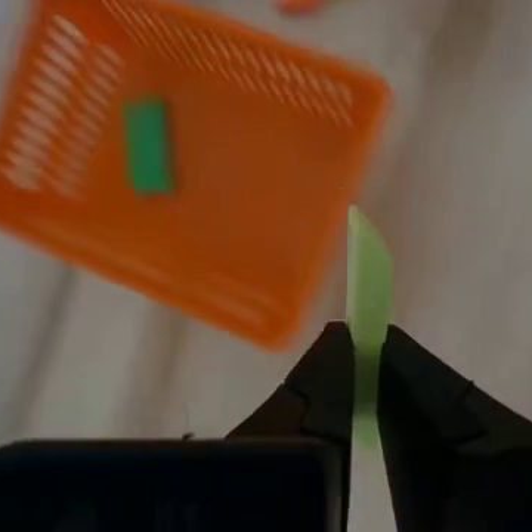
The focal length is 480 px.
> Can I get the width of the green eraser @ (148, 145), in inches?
0.8 inches
